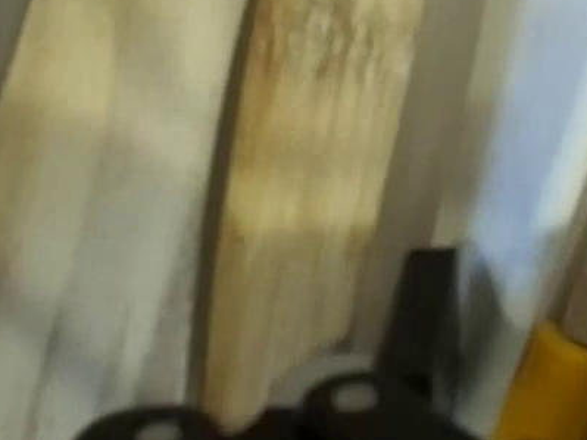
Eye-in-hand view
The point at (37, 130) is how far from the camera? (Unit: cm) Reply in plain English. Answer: It's 15.6 cm away.
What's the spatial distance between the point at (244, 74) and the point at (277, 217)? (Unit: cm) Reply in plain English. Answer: Close to 2.1 cm.
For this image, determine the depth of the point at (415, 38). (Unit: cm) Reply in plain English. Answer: The point at (415, 38) sits about 15.5 cm away.
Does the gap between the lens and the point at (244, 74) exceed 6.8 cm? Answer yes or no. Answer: Yes.
